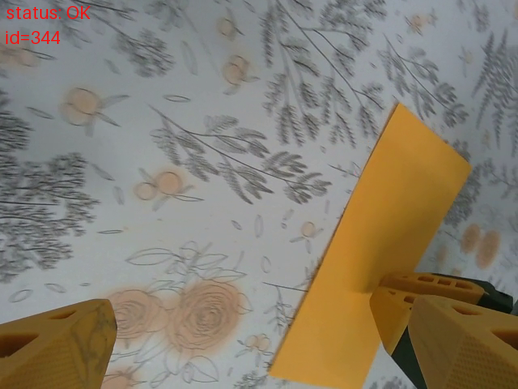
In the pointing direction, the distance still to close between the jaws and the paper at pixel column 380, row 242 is 13 cm.
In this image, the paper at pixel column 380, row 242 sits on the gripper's right.
